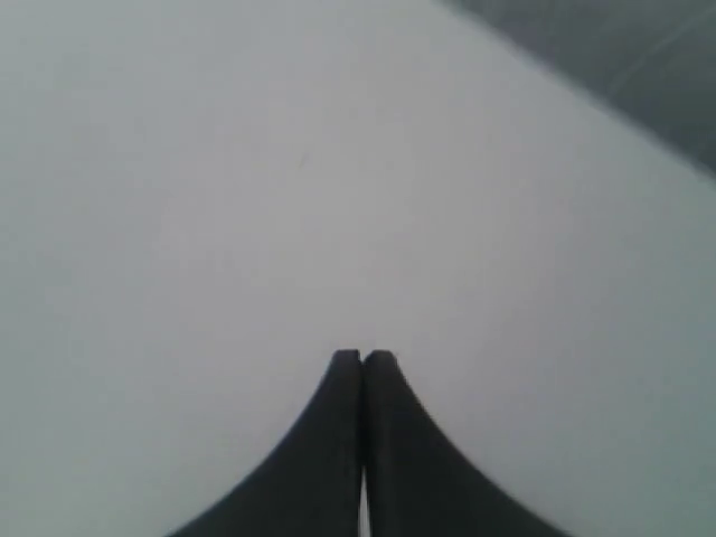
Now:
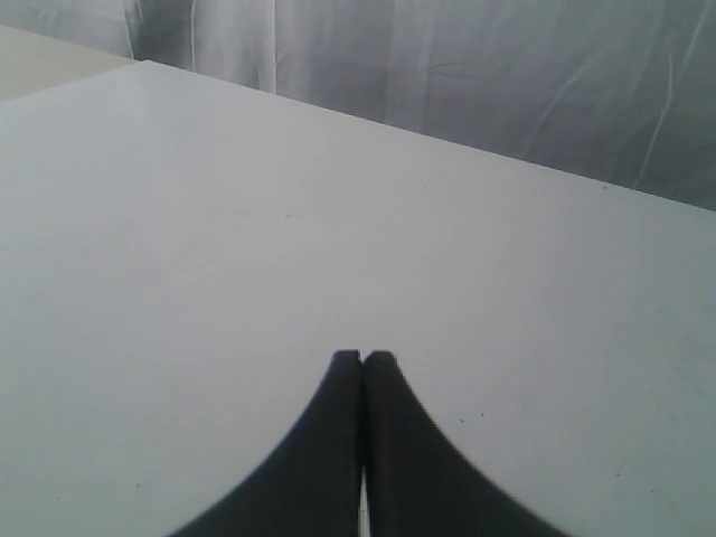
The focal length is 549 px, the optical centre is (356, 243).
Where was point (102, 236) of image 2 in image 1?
[58, 191]
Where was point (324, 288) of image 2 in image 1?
[323, 320]
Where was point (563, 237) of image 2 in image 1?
[617, 278]
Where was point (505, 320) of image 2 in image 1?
[530, 402]
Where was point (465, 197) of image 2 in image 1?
[514, 196]
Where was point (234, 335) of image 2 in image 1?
[199, 382]
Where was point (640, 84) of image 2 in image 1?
out of view
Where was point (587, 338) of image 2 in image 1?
[621, 443]
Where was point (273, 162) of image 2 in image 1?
[292, 102]
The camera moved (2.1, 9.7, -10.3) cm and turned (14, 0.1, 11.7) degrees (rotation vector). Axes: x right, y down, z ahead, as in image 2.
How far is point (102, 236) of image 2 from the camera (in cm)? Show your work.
Match in image 1: (58, 191)
Lens distortion: small
Corrected for the turn = (58, 191) rotated by (-14, -0.1, -11.7) degrees = (60, 388)
Parallax in y = 388 - 236 = 152 px
Pixels from centre = 388 - 243 = 145 px
Depth = (focal length · move down - pixels from centre · move ahead) / parallax = (549 · 9.7 - 145 · (-10.3)) / 152 = (5325.3 - (-1493.5)) / 152 = 6818.8 / 152 = 44.9 cm
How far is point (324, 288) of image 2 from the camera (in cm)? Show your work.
Match in image 1: (323, 320)
Lens distortion: small
Corrected for the turn = (323, 320) rotated by (-14, -0.1, -11.7) degrees = (352, 469)
Parallax in y = 469 - 288 = 181 px
Pixels from centre = 469 - 243 = 226 px
Depth = (focal length · move down - pixels from centre · move ahead) / parallax = (549 · 9.7 - 226 · (-10.3)) / 181 = (5325.3 - (-2327.8)) / 181 = 7653.1 / 181 = 42.3 cm
